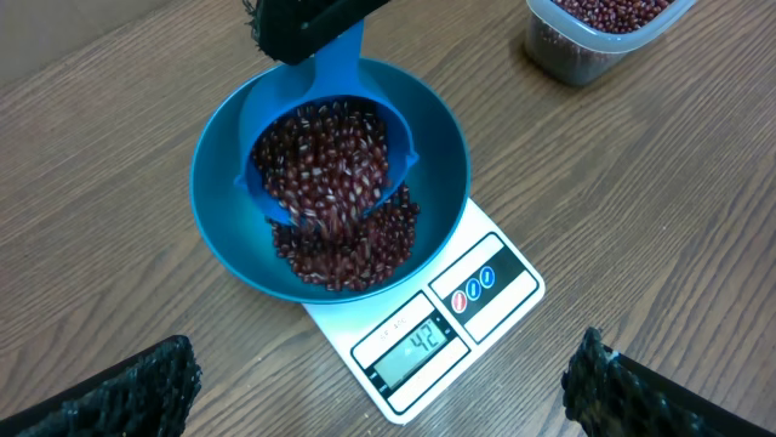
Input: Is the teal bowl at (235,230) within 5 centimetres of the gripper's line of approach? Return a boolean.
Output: False
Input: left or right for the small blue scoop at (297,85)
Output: Should be left.
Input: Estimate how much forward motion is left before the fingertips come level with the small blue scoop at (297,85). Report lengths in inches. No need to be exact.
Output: About 4 inches, forward only.
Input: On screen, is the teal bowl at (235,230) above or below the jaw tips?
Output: The teal bowl at (235,230) appears above the jaw tips in the photo.
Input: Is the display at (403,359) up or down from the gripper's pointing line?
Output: It's down in the gripper's frame.
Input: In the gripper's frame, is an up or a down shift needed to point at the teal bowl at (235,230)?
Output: The gripper should go down.
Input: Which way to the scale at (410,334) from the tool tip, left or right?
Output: Right.
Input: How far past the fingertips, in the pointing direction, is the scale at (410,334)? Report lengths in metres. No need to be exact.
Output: 0.14 metres along the approach axis.
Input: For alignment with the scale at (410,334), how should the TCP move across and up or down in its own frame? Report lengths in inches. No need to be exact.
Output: Move the gripper 1 inch to the right and 5 inches down.
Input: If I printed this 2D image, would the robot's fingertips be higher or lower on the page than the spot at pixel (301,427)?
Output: The robot's fingertips are higher in the 2D image.
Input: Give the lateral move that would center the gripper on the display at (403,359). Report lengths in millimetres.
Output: From here, 10 millimetres to the right.
